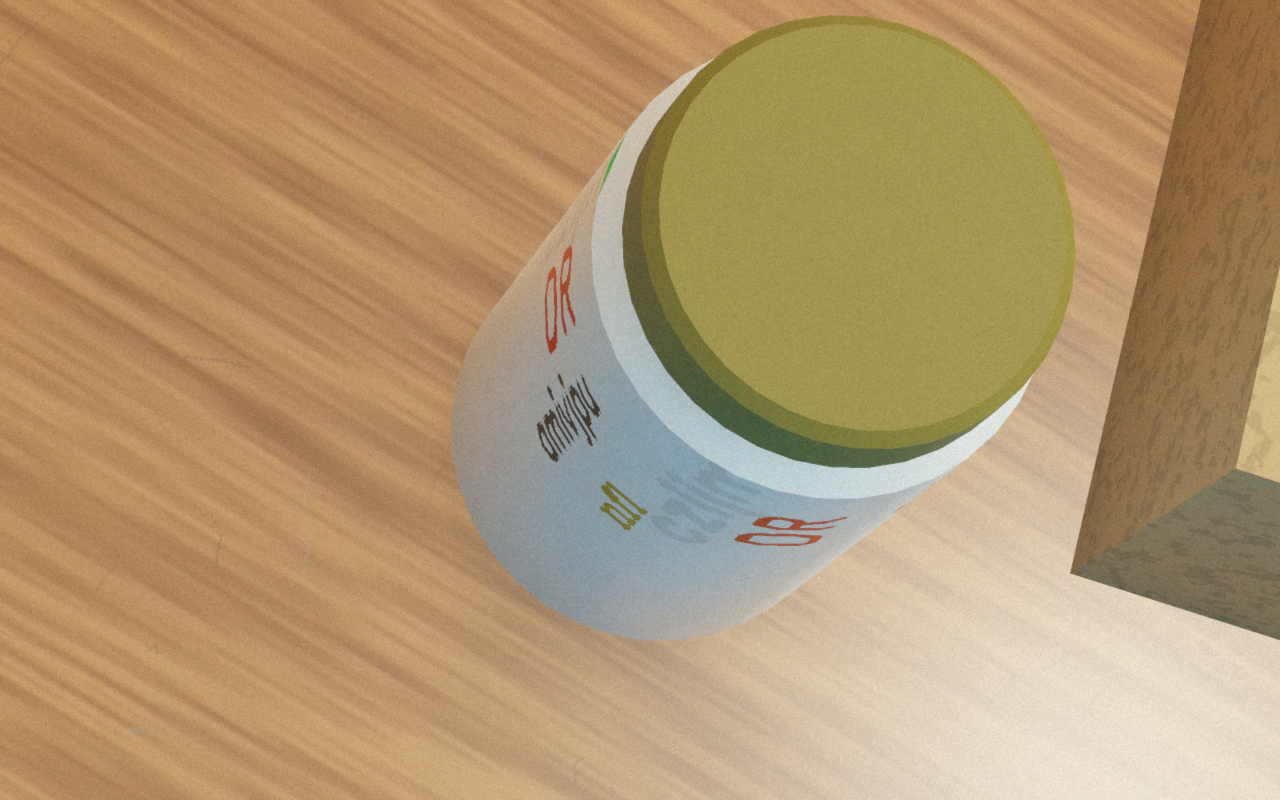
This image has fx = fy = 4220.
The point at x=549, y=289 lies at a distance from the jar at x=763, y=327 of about 5.4cm.
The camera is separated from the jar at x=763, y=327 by 56.1cm.
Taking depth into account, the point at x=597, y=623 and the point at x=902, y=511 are 5.9cm apart.
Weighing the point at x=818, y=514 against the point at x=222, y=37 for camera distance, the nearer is the point at x=818, y=514.
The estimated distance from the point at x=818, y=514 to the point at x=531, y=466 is 6.0cm.
